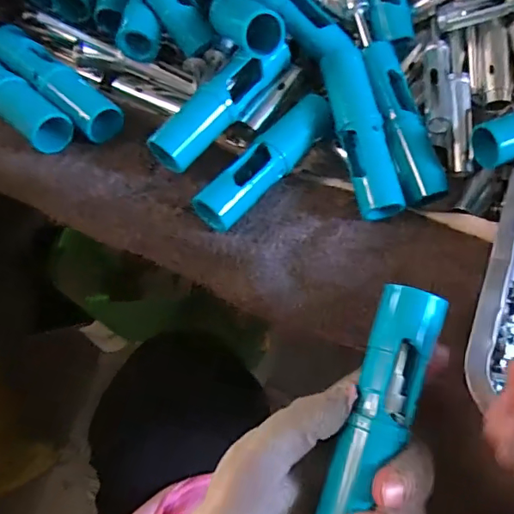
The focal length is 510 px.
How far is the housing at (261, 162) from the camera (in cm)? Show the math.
Edge pixels: (203, 222), (327, 102)
Real span ≈ 11.7 cm
Apparent span = √((327 − 203)² + (222 − 102)²) = 173 px
Distance = focal length × real span / apparent span = 510 × 11.7 / 173 = 34.5 cm
